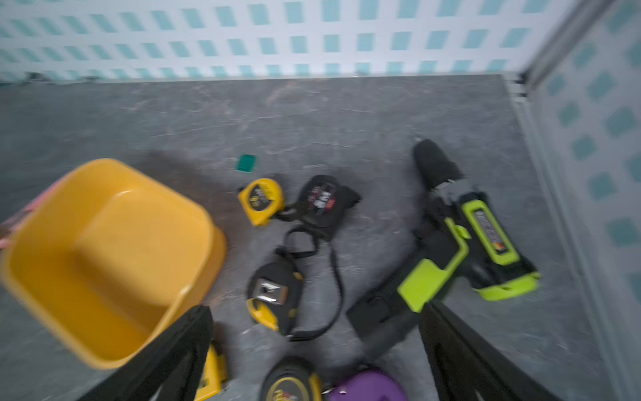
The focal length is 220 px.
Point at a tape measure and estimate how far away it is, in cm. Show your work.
Position in the image: (292, 380)
Edges: (265, 378), (319, 378)
Apparent span = 319 − 265 = 54 px
Physical span ≈ 5.5 cm
Distance = focal length × physical span / apparent span = 220 × 5.5 / 54 = 22.4 cm
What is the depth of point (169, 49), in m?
0.453
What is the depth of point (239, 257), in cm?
30.6
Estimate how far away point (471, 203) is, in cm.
25.5
